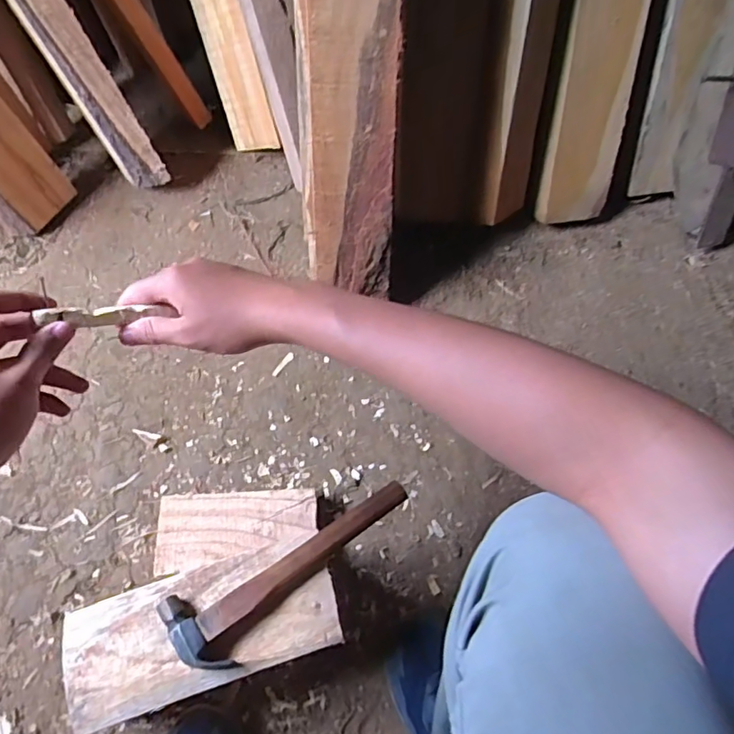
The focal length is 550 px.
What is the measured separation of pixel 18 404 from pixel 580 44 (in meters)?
0.909

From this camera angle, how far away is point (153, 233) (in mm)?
956

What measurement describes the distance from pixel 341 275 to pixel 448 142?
0.298 meters

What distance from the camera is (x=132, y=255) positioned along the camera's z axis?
0.934 meters

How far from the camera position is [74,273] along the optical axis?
2.992 ft

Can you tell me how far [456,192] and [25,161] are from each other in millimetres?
712

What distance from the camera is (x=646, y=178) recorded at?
3.309 ft

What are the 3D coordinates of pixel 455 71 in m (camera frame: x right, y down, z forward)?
(0.137, -0.458, 0.848)

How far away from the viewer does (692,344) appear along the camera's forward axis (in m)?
0.872

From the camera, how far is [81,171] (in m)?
1.024

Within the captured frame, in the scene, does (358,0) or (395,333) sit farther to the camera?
(358,0)

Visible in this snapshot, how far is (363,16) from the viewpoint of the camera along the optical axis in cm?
65.6

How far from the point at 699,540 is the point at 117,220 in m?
1.002

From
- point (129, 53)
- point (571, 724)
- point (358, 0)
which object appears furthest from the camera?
point (129, 53)

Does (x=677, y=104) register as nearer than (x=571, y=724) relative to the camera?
No

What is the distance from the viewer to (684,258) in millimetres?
983

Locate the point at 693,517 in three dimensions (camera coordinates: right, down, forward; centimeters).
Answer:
(14.2, 6.5, 23.8)

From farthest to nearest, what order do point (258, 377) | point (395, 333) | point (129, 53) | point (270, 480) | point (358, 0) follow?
point (129, 53), point (258, 377), point (270, 480), point (358, 0), point (395, 333)

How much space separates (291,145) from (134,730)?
873mm

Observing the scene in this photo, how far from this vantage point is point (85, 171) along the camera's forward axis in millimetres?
1024

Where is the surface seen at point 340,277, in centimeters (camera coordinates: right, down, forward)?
(-4.0, -13.5, 82.7)

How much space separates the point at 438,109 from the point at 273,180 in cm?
33.5

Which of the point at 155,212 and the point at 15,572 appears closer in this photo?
the point at 15,572
